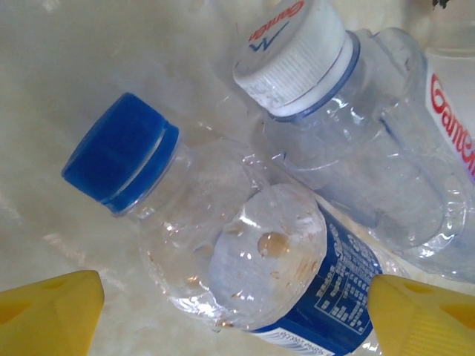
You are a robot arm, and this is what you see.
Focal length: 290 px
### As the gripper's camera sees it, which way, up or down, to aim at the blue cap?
up

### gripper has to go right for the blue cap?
nope

